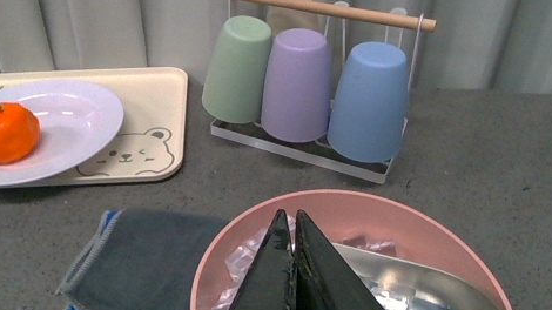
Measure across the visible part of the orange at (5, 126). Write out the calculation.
Physical size ≈ 7.3 cm
Opposite edges: (5, 102), (5, 163)
Size in pixels = 163 − 102 = 61 px
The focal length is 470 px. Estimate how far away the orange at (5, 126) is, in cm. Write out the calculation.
Depth = focal length × physical size ÷ size in pixels = 470 × 7.3 ÷ 61 = 56.2 cm
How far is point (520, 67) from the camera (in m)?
0.736
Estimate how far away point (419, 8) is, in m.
0.681
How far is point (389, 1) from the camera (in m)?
0.674
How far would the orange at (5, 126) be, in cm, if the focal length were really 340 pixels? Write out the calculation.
Depth = focal length × physical size ÷ size in pixels = 340 × 7.3 ÷ 61 = 40.7 cm
